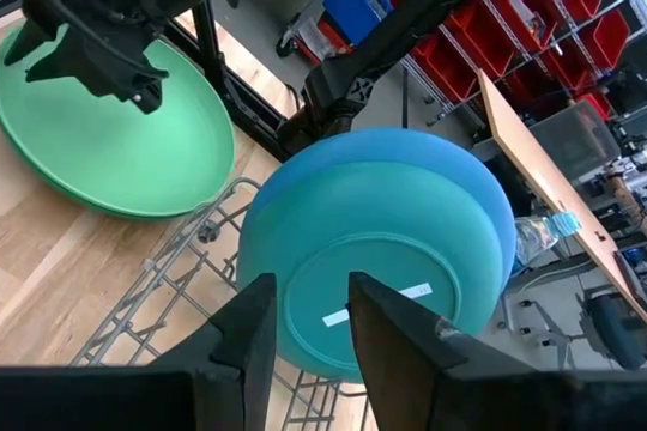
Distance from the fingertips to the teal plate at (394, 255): 0.213 m.
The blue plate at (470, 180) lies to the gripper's right.
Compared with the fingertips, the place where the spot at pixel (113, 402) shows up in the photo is lower.
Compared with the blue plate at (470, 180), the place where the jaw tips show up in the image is lower.
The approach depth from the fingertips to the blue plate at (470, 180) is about 0.209 m.
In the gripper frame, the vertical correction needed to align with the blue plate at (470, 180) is 0.026 m down.
